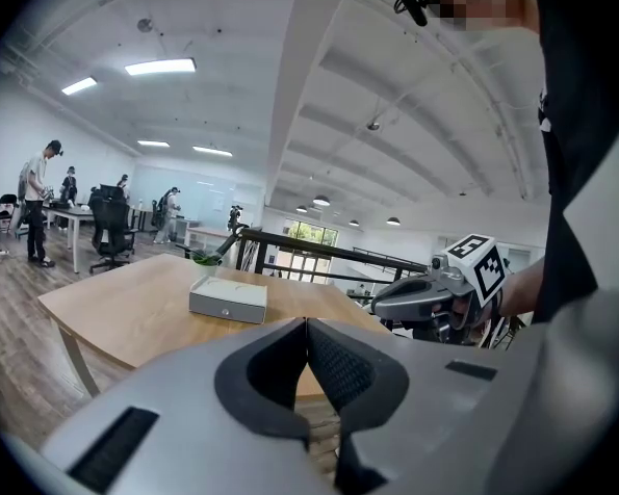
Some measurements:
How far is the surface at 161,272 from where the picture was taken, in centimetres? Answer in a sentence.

The surface at 161,272 appears at a camera distance of 57.2 cm.

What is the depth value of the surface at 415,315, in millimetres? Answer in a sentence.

The z-distance from the camera to the surface at 415,315 is 177 mm.

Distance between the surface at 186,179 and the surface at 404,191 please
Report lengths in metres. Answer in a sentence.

Between the surface at 186,179 and the surface at 404,191, the distance is 7.923 m.

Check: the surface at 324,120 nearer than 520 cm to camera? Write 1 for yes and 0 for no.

1

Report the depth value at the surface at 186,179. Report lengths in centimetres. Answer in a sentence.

The estimated depth of the surface at 186,179 from the camera is 431.9 cm.

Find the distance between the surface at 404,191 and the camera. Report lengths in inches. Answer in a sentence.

Measured from the camera, the surface at 404,191 is 208.6 in away.

